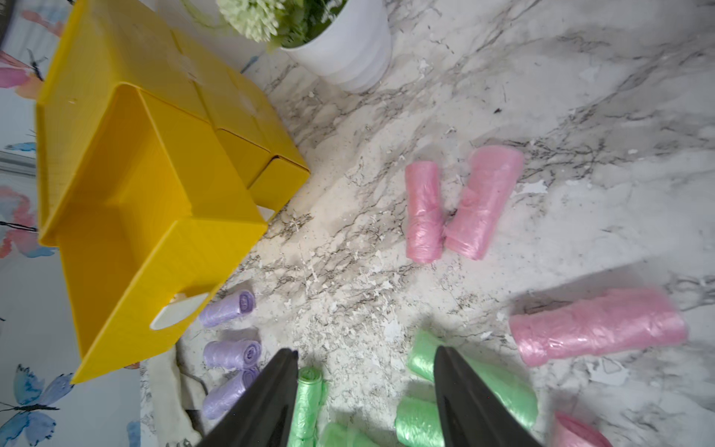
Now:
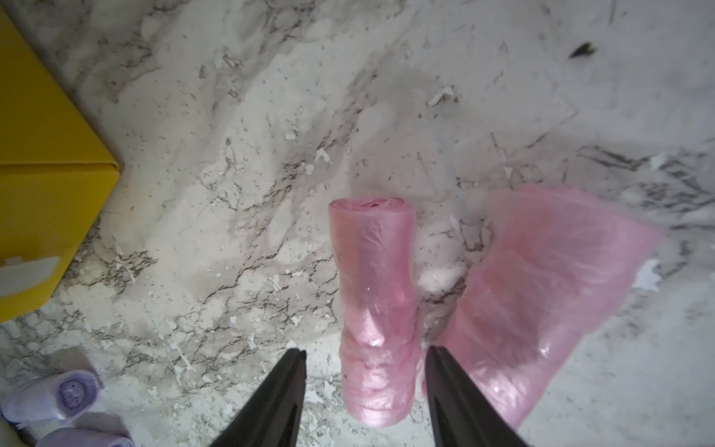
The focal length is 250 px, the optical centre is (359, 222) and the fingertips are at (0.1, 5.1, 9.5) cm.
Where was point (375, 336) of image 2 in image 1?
[422, 211]
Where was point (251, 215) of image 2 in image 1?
[367, 187]
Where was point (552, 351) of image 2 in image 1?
[491, 202]
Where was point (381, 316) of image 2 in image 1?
[424, 202]
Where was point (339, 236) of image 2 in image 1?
[408, 174]
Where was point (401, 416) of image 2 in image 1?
[434, 256]
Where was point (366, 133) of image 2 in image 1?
[420, 146]
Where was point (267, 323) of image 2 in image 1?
[366, 242]
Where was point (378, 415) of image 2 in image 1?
[422, 249]
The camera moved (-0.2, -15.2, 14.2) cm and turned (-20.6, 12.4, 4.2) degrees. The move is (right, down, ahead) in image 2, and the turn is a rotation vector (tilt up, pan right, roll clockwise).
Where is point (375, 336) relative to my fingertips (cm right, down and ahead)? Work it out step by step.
In image 1: (422, 211)
Lens distortion: small
Without the rotation = (422, 211) rotated by (20.6, -12.4, -4.2) degrees = (365, 114)
Parallax in y = 114 - 336 = -222 px
Pixels from centre = 114 - 222 = -108 px
Depth = (focal length · move down - pixels from centre · move ahead) / parallax = (250 · (-15.2) - (-108) · 14.2) / (-222) = (-3800 - (-1533.6)) / (-222) = -2266.4 / (-222) = 10.2 cm
Right of the camera ≈ 0.7 cm
Down from the camera ≈ 4.4 cm
From the fingertips = (right, down, depth) - fingertips = (0.7, 4.4, 10.2) - (0.1, 5.1, 9.5) = (0.6, -0.7, 0.7) cm
Is that point where the fingertips would close? maybe
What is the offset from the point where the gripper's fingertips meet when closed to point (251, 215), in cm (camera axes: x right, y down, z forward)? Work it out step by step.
In image 1: (367, 187)
Lens distortion: small
Without the rotation = (367, 187) rotated by (20.6, -12.4, -4.2) degrees = (303, 85)
Parallax in y = 85 - 215 = -130 px
Pixels from centre = 85 - 222 = -137 px
Depth = (focal length · move down - pixels from centre · move ahead) / parallax = (250 · (-15.2) - (-137) · 14.2) / (-130) = (-3800 - (-1945.4)) / (-130) = -1854.6 / (-130) = 14.3 cm
Right of the camera = (x - centre x) · depth / focal length = (251 - 359) · 14.3 / 250 = -6.2 cm
Down from the camera = (y - centre y) · depth / focal length = (215 - 222) · 14.3 / 250 = -0.4 cm
From the fingertips = (right, down, depth) - fingertips = (-6.2, -0.4, 14.3) - (0.1, 5.1, 9.5) = (-6.3, -5.5, 4.8) cm
Is that point where the fingertips would close? no
